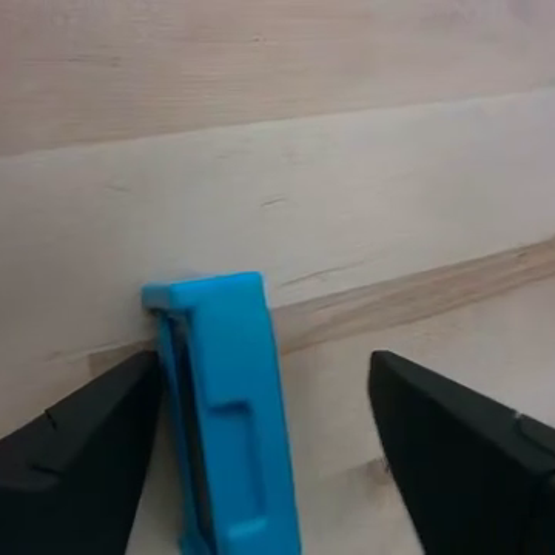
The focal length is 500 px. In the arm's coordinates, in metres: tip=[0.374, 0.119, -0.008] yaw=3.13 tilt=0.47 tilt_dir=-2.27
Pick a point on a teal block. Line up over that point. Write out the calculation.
Teal block: pixel (224, 407)
Spot straight below the gripper: (254, 364)
Error right in the picture ≈ -0.014 m
Error up in the picture ≈ -0.004 m
Picture right, in the arm's axes = (cos(yaw), sin(yaw)) = (cos(3.13), sin(3.13)) = (-1.000, 0.012)
Picture up, in the arm's axes = (-sin(yaw), cos(yaw)) = (-0.012, -1.000)
Move = error right · picture right + error up · picture up = -0.014 · (-1.000, 0.012) + (-0.004) · (-0.012, -1.000) = (0.014, 0.004) m
Target = tip + move = (0.374, 0.119) + (0.014, 0.004) = (0.388, 0.123) m
Length of the move = √(0.014² + 0.004²) = 0.015 m
Lined up before the move (within 0.02 m)? 0.015 < 0.02, so yes
